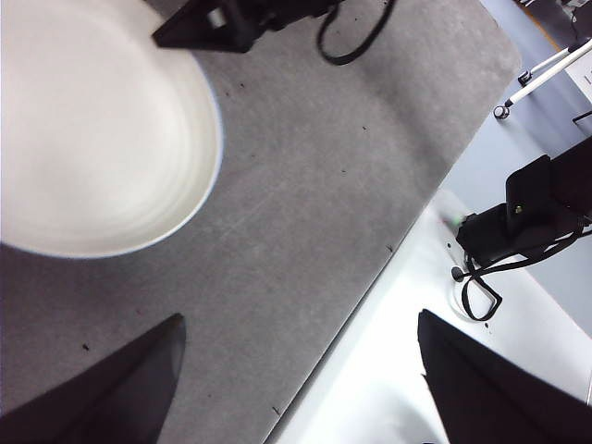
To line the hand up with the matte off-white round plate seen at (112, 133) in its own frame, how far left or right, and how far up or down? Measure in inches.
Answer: left 5.6 inches, up 0.9 inches
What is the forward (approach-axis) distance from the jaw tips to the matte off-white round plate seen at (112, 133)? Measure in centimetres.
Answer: 21.0 centimetres
